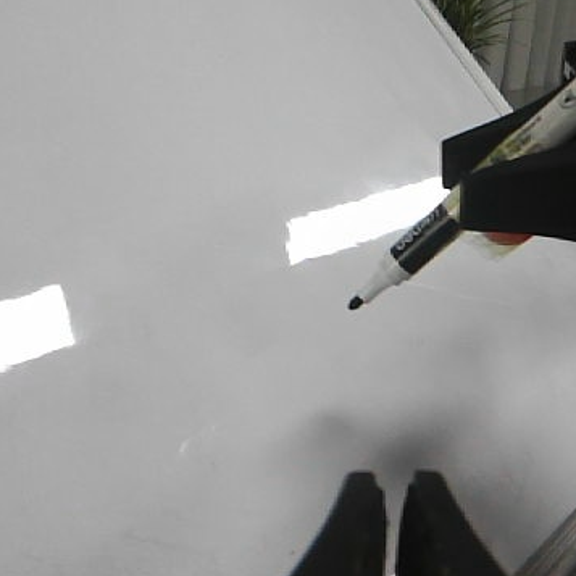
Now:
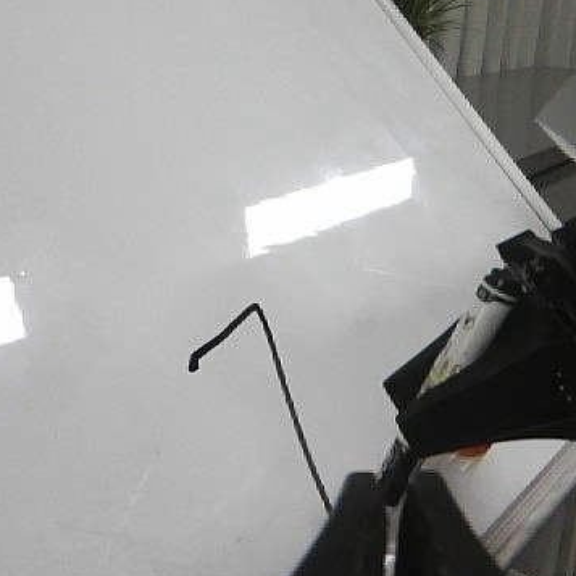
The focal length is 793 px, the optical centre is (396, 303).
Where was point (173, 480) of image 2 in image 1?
[229, 491]
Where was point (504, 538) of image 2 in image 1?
[554, 559]
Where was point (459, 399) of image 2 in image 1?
moved
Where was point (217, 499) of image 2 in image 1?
[271, 511]
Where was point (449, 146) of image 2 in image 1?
hidden
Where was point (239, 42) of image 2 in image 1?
[296, 60]
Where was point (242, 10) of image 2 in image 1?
[299, 28]
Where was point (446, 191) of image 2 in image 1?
hidden
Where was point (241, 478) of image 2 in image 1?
[295, 491]
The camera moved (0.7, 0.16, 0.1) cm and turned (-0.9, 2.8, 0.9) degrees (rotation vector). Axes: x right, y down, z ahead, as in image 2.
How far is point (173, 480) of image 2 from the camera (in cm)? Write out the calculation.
Same point in image 1: (229, 491)
Lens distortion: small
Without the rotation = (229, 491) rotated by (0.9, -2.8, -0.9) degrees = (192, 483)
Parallax in x = 192 - 173 = 19 px
Pixels from centre = 192 - 396 = -204 px
Depth = (focal length * move right - pixels from centre * move ahead) / parallax = (793 * 0.7 - (-204) * 0.1) / 19 = (555.1 - (-20.4)) / 19 = 575.5 / 19 = 30.3 cm
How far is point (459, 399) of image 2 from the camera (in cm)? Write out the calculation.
Same point in image 1: it moved, so can't triangulate
Depth: about 29.4 cm
